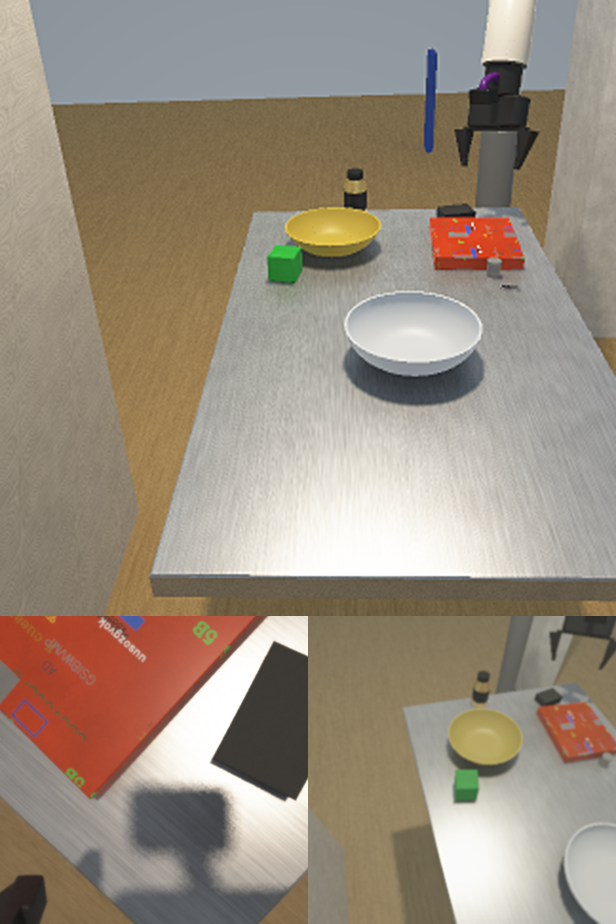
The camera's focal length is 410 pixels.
Estimate how far from the lens the box @ [88, 638] is.
Answer:
approximately 194mm
Give me the in-plane correction for aiming the gripper at the block @ [286, 719].
Answer:
right by 37mm, then up by 31mm
Is the box @ [88, 638] to your left, gripper-wise?
Answer:
yes
How far past the fingertips, in the pointing direction, is the block @ [286, 719]?
Answer:
approximately 78mm
